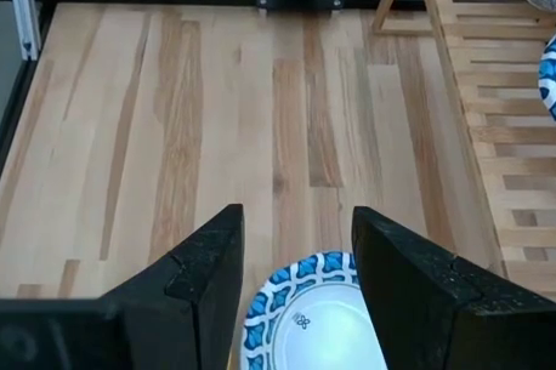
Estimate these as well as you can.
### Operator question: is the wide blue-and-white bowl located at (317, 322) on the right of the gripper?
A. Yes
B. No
A.

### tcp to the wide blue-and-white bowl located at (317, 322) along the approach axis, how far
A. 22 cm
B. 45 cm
A.

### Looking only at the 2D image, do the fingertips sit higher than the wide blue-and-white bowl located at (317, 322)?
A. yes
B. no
A.

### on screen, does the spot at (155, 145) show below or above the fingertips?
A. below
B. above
B.

